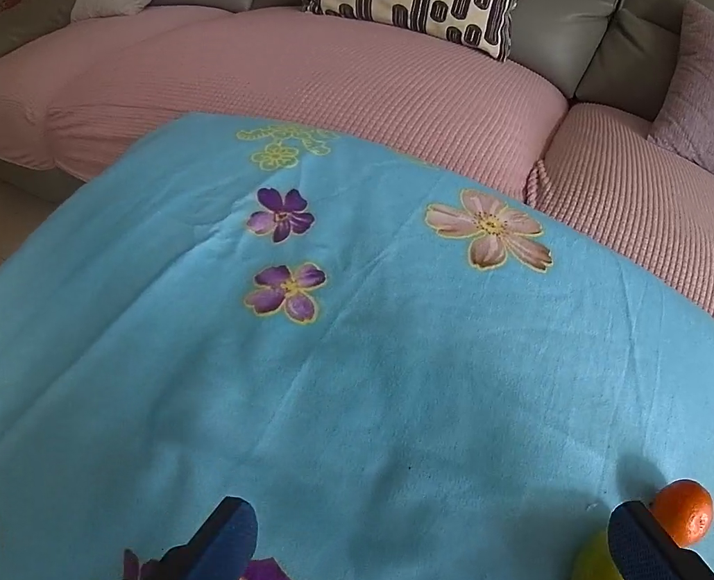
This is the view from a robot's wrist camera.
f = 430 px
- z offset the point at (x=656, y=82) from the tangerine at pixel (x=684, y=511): 45.5 centimeters.
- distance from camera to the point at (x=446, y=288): 23.1 centimeters.
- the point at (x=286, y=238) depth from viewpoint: 24.5 centimeters.
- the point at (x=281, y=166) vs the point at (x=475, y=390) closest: The point at (x=475, y=390).
